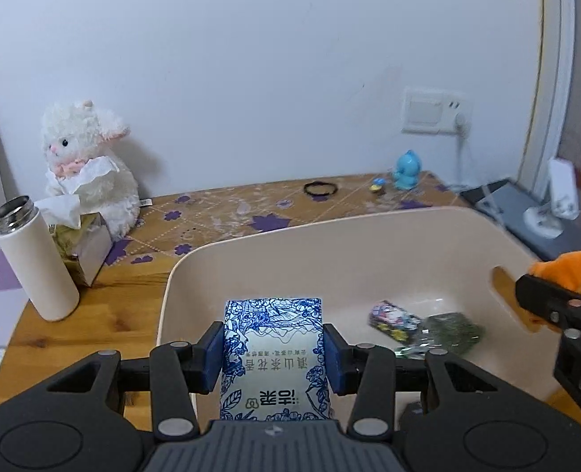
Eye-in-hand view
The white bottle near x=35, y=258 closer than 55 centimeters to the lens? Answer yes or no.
Yes
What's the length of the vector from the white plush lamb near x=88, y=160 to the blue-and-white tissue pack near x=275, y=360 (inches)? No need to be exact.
17
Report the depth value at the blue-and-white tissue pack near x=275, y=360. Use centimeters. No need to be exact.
13
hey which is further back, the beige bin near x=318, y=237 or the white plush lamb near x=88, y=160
white plush lamb
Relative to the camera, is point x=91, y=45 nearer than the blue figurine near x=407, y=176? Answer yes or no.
Yes
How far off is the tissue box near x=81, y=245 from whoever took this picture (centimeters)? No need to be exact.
38
